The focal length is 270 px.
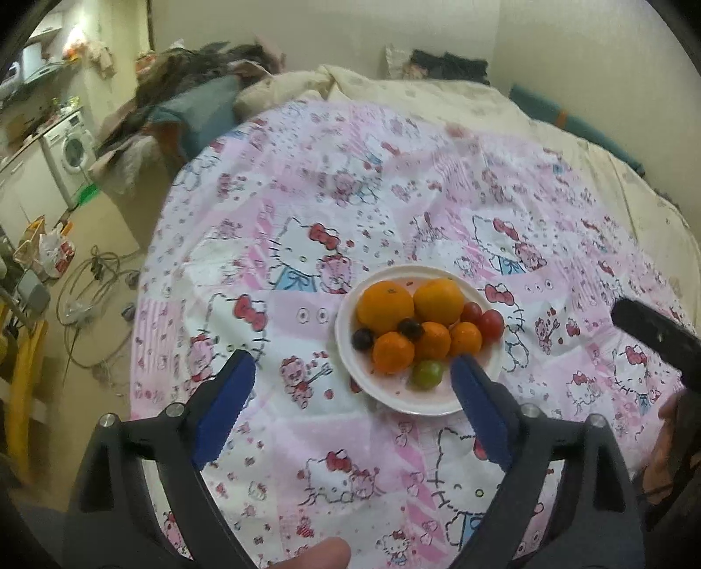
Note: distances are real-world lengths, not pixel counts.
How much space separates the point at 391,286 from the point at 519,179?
516mm

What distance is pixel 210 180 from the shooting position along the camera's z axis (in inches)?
14.95

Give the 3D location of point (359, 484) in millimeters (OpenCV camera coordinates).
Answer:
(8, 181, 196)

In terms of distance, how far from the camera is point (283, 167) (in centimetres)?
47.3

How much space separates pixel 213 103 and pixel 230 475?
2.069ft

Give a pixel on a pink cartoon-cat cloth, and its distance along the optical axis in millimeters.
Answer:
(306, 245), 370 millimeters

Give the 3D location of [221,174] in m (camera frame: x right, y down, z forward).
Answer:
(-0.218, -0.185, 0.394)

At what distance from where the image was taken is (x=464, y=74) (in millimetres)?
1054

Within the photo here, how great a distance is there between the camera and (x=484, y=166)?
19.15 inches

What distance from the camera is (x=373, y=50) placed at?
3.576ft

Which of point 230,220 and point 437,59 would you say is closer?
point 230,220

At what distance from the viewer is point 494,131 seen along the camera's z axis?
78.7 centimetres

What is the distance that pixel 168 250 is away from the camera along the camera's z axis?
32.7 cm

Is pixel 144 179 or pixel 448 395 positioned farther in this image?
pixel 144 179

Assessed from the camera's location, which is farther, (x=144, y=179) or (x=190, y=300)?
(x=144, y=179)

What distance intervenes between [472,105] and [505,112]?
0.155 metres

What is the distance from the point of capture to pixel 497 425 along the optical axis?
6.4 centimetres

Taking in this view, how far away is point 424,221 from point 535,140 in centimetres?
80.6
